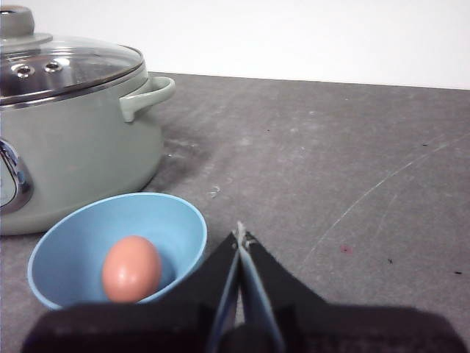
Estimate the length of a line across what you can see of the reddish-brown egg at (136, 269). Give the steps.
True size: about 4.3 cm
Opposite edges: (102, 269), (161, 269)
Apparent size = 161 - 102 = 59 px
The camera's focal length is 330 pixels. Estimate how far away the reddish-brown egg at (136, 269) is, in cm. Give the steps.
Depth = focal length * true size / apparent size = 330 * 4.3 / 59 = 24.1 cm
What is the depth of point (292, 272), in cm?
28.1
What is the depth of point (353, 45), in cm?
69.1
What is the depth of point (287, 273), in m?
0.096
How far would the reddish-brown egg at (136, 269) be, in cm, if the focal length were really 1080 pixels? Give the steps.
Depth = focal length * true size / apparent size = 1080 * 4.3 / 59 = 78.7 cm
